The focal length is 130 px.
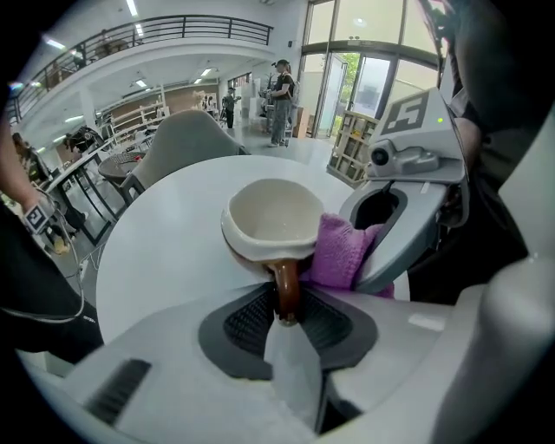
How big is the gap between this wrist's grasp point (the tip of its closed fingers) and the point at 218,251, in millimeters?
96

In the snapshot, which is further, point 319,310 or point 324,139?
point 324,139

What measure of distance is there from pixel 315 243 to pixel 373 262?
4.3cm

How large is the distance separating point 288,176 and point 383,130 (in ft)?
0.672

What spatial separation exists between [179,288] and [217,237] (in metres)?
0.077

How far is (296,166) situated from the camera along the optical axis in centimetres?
33.0

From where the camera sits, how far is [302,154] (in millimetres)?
2372

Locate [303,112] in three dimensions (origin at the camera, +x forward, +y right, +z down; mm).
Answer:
(2727, 517, -2697)

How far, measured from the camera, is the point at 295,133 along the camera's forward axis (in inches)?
124.02

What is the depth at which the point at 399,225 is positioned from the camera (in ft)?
0.237

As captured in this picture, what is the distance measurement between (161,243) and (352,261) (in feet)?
0.721

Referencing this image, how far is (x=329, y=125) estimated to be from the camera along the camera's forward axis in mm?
3156

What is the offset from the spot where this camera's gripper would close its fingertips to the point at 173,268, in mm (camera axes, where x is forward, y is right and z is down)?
(15, -139, 5)

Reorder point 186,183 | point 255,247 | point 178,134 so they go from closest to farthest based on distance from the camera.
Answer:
point 255,247 < point 186,183 < point 178,134

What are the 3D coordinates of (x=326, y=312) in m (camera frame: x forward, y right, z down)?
(0.064, 0.025, 0.053)

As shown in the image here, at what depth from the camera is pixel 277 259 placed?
9.4 centimetres

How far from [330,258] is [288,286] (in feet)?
0.121

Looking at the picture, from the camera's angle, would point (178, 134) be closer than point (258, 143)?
Yes

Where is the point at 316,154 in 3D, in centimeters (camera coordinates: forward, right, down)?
(247.2, 70.4, -132.7)

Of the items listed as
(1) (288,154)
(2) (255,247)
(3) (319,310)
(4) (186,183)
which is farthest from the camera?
(1) (288,154)

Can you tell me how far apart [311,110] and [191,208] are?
13.791 feet

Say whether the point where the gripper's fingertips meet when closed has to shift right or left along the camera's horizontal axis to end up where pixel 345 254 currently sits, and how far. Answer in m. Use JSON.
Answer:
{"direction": "right", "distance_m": 0.034}

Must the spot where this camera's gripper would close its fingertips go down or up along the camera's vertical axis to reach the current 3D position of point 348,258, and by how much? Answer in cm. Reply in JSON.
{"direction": "up", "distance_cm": 2.9}

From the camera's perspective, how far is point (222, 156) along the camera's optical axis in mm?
558

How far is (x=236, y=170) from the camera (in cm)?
27.9

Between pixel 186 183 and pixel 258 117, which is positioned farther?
pixel 258 117

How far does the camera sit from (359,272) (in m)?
0.074
